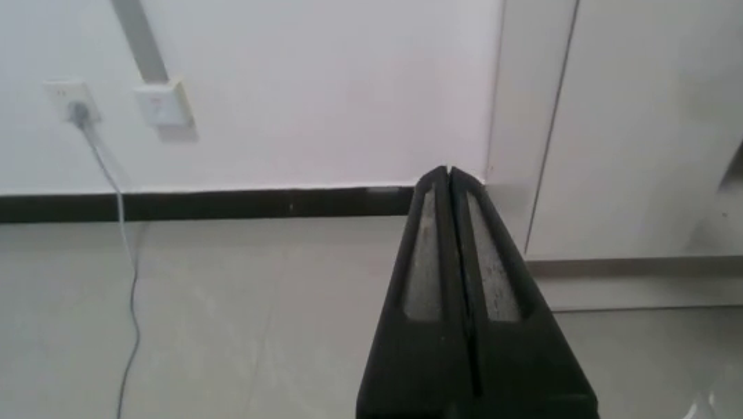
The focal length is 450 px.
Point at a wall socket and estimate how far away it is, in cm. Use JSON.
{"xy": [162, 104], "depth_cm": 65.1}
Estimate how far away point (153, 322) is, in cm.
65.4
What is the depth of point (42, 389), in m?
0.58
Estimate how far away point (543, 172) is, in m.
0.50
